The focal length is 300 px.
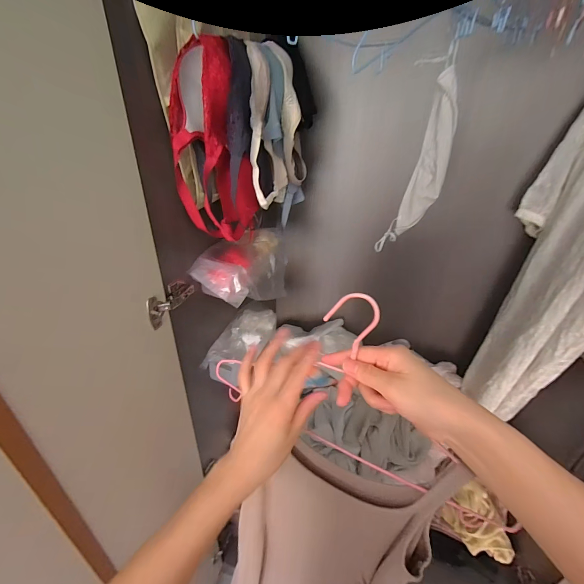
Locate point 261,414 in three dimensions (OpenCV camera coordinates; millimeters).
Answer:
(-33, 134, 325)

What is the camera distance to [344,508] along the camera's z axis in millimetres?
840

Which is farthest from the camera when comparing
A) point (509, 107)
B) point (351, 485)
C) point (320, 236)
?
point (320, 236)

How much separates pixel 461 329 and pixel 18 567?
1.171 m

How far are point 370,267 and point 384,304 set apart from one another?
0.150 meters

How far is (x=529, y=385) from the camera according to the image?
68.6 centimetres

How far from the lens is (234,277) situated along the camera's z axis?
0.577 meters

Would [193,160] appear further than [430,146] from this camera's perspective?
Yes

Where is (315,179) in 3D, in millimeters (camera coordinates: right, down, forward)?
(77, -367, 974)

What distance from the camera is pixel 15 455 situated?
1.189 feet

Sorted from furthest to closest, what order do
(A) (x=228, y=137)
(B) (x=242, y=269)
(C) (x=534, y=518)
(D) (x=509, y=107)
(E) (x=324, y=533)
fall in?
(E) (x=324, y=533), (D) (x=509, y=107), (B) (x=242, y=269), (A) (x=228, y=137), (C) (x=534, y=518)

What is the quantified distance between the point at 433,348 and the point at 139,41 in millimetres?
1098

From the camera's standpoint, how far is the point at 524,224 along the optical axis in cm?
80.2

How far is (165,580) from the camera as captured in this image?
281 mm

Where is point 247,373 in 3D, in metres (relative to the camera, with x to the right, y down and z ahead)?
(-0.054, 0.098, 0.359)

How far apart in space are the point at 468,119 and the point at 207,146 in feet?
2.431

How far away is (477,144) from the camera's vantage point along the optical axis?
822 millimetres

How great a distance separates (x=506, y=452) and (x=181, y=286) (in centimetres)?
53.5

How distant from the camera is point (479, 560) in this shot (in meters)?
0.738

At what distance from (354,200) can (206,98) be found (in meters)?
0.637

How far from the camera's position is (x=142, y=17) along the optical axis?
386 millimetres

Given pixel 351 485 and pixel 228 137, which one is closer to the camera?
pixel 351 485

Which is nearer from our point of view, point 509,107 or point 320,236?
point 509,107
